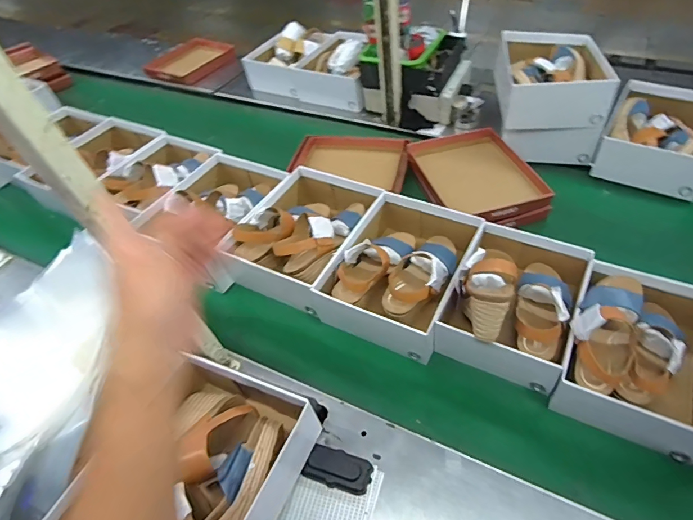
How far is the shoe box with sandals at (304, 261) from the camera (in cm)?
90.3
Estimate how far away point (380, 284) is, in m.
0.769
